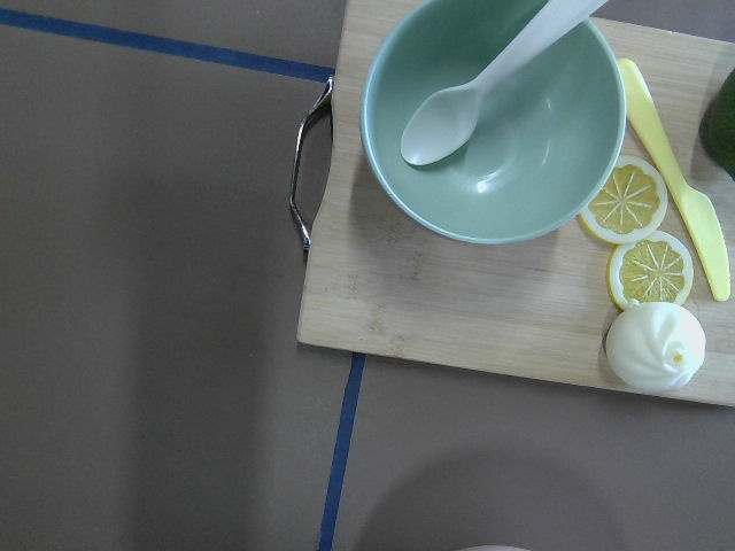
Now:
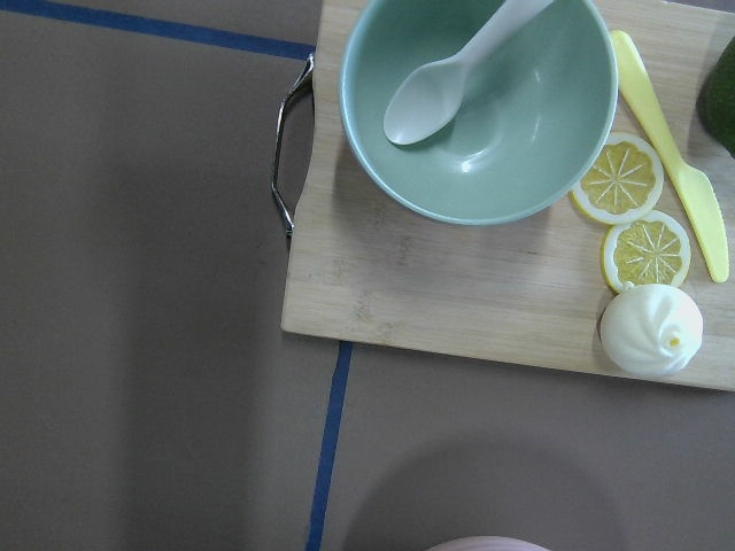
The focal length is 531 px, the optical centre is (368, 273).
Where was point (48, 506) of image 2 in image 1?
[65, 511]
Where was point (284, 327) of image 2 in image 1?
[299, 339]
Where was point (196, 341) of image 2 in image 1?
[214, 351]
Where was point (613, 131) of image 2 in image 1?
[620, 155]
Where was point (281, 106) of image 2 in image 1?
[301, 125]
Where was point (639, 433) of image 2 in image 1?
[642, 446]
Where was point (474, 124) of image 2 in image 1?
[487, 146]
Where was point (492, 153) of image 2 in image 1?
[503, 174]
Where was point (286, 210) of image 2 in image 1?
[304, 225]
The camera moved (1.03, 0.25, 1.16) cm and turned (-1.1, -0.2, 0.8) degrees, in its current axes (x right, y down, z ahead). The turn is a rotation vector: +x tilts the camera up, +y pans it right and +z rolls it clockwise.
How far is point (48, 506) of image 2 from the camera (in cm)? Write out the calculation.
Same point in image 1: (65, 511)
Lens distortion: small
Without the rotation = (65, 511) rotated by (1.1, 0.2, -0.8) degrees = (73, 503)
Shift in x = 73 - 48 = 25 px
Pixels from centre = 73 - 368 = -295 px
Depth = (focal length * move right - pixels from centre * move ahead) / shift = (531 * 1.03 - (-295) * 1.16) / 25 = (546.93 - (-342.2)) / 25 = 889.13 / 25 = 35.6 cm
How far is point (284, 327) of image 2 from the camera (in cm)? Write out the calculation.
Same point in image 1: (299, 339)
Lens distortion: small
Without the rotation = (299, 339) rotated by (1.1, 0.2, -0.8) degrees = (302, 330)
Shift in x = 302 - 284 = 18 px
Pixels from centre = 302 - 368 = -66 px
Depth = (focal length * move right - pixels from centre * move ahead) / shift = (531 * 1.03 - (-66) * 1.16) / 18 = (546.93 - (-76.56)) / 18 = 623.49 / 18 = 34.6 cm
